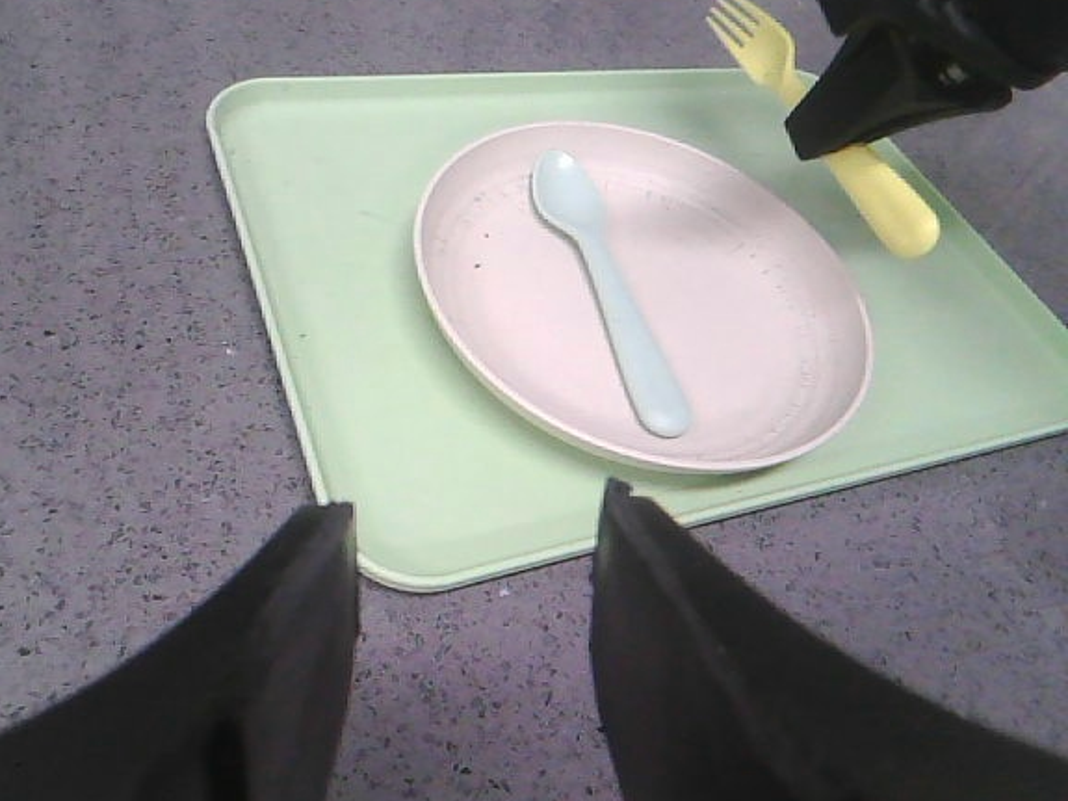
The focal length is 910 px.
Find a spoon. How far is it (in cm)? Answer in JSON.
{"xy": [567, 197], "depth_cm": 42.5}
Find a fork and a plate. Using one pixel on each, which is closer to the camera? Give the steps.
Fork: at (896, 212), depth ≈ 36.0 cm
Plate: at (753, 305), depth ≈ 41.6 cm
Depths: 36.0 < 41.6
Answer: fork
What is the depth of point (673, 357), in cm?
38.4
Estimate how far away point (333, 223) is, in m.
0.399
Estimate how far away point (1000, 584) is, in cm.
35.6
